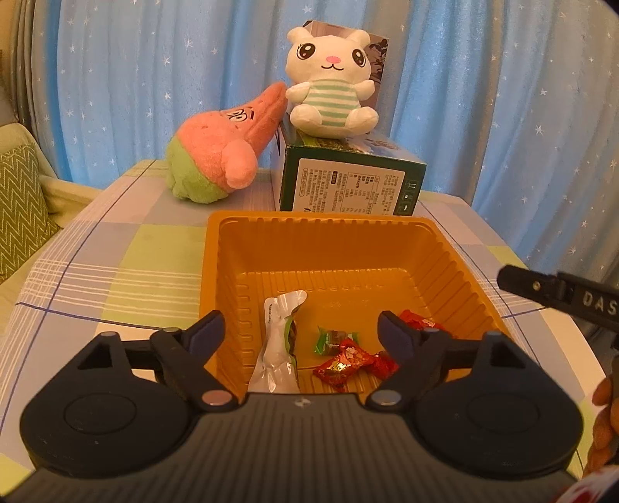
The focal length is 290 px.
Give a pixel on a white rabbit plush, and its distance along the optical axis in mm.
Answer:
(329, 81), 335 mm

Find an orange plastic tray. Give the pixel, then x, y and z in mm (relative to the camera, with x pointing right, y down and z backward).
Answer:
(325, 236), at (26, -9, -320)

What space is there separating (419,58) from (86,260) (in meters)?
0.764

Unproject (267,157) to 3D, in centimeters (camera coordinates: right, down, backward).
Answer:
(-7.6, -19.0, -60.7)

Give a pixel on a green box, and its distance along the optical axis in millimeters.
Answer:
(348, 182), 377 millimeters

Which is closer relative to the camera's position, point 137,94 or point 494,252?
point 494,252

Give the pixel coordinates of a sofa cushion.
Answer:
(19, 209)

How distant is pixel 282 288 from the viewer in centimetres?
31.0

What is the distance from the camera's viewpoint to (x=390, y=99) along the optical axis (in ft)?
1.820

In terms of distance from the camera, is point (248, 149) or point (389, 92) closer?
point (248, 149)

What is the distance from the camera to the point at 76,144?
81.8 centimetres

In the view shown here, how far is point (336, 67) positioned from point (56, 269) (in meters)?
0.444

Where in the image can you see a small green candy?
(331, 339)

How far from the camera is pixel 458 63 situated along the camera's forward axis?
0.528 metres

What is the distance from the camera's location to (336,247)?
1.081ft

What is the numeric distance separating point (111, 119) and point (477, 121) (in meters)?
1.099

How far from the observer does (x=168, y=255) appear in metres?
0.328

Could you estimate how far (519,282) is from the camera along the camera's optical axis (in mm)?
160

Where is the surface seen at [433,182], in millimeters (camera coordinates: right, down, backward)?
(357, -171, -718)

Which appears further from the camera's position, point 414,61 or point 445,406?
point 414,61

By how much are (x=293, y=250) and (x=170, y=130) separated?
25.12 inches

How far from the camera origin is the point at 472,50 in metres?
0.480
